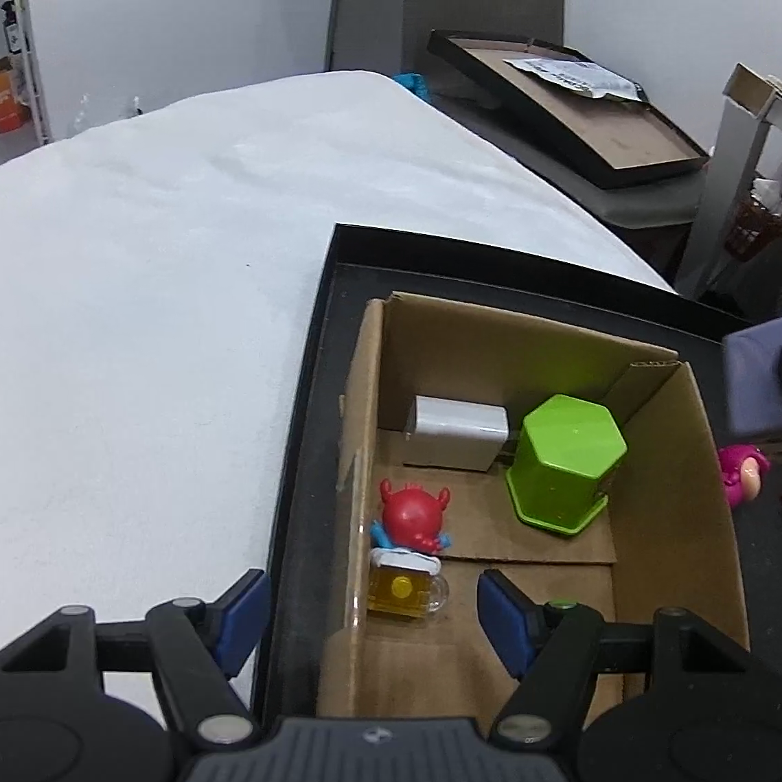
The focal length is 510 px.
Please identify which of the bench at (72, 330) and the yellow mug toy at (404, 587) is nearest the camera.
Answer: the yellow mug toy
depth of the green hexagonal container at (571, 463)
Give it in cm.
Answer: 21.8 cm
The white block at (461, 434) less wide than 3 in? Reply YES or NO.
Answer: YES
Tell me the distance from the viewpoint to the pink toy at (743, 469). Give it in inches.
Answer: 10.8 in
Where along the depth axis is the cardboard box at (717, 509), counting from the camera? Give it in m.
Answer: 0.181 m
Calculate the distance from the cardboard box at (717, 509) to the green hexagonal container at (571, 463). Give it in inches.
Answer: 2.8 in
